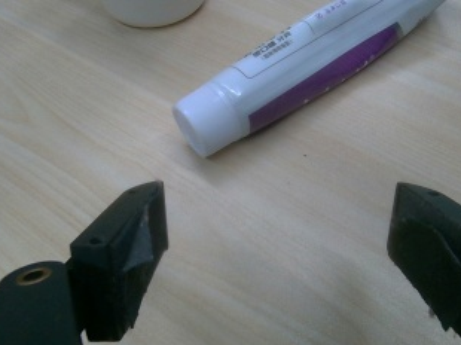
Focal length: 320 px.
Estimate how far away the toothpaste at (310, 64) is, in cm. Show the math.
Physical span ≈ 3.5 cm
Edges: (288, 29), (327, 90)
Span in pixels = √((327 − 288)² + (90 − 29)²) = 72 px
Depth = focal length × physical span / span in pixels = 320 × 3.5 / 72 = 15.6 cm
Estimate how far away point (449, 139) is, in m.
0.155
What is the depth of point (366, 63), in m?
0.170
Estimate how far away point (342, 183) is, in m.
0.146
